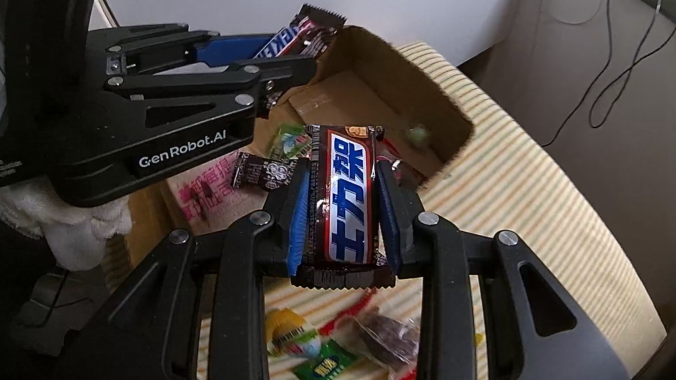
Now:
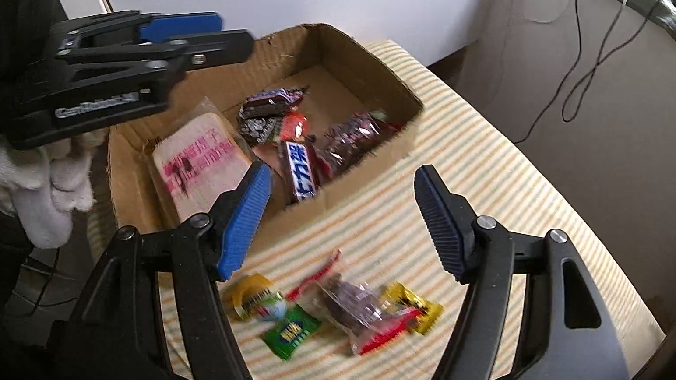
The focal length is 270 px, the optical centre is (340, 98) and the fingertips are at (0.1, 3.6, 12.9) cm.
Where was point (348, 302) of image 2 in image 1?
[388, 339]
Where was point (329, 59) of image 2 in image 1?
[361, 65]
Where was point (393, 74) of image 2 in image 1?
[437, 88]
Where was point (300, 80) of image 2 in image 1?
[329, 87]
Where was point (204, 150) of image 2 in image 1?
[227, 174]
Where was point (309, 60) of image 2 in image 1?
[338, 65]
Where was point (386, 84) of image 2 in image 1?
[428, 97]
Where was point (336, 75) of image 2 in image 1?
[369, 83]
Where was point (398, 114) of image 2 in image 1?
[443, 132]
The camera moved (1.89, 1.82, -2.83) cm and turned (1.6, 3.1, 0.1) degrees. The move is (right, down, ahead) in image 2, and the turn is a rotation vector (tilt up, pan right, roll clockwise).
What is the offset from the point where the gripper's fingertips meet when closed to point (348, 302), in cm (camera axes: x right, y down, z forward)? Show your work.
In image 1: (388, 339)
Lens distortion: too large to triangulate
Depth: about 14.0 cm
Right of the camera: about 0.6 cm
Down from the camera: about 13.5 cm
From the fingertips = (right, down, depth) - fingertips = (0.6, 13.5, 14.0) - (0.1, 3.6, 12.9) = (0.5, 9.9, 1.1) cm
If I closed now, would that point be between the fingertips? no
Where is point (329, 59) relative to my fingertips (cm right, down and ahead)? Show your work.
In image 1: (361, 65)
Lens distortion: small
Corrected for the turn = (361, 65) rotated by (-1.6, -3.1, -0.1) degrees = (346, 73)
Disparity in x = 346 - 329 = 17 px
Pixels from centre = 346 - 340 = 6 px
Depth = (focal length * move right - pixels from centre * move ahead) / disparity = (270 * 1.89 - 6 * (-2.83)) / 17 = (510.3 - (-16.98)) / 17 = 527.28 / 17 = 31.0 cm
Right of the camera = (x - centre x) * depth / focal length = (329 - 340) * 31.0 / 270 = -1.3 cm
Down from the camera = (y - centre y) * depth / focal length = (59 - 98) * 31.0 / 270 = -4.5 cm
From the fingertips = (right, down, depth) - fingertips = (-1.3, -4.5, 31.0) - (0.1, 3.6, 12.9) = (-1.4, -8.1, 18.1) cm
If I closed now, would that point be between the fingertips? no
